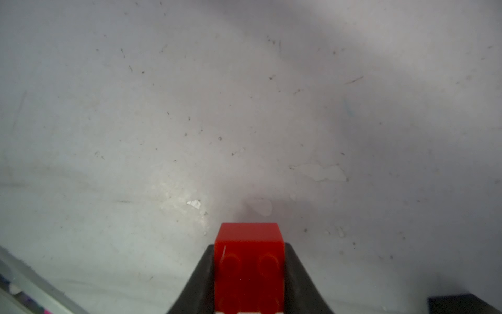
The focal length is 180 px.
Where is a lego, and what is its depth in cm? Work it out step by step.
Location: (248, 244)
Edge pixels: (214, 268), (284, 268)
Size in the image = 284 − 214 = 70 px
Actual size ≈ 3.0 cm
Depth = focal length × actual size ÷ size in the image = 180 × 3.0 ÷ 70 = 7.7 cm
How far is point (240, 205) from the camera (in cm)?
12.1
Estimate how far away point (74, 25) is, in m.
0.12
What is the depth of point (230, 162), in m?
0.12
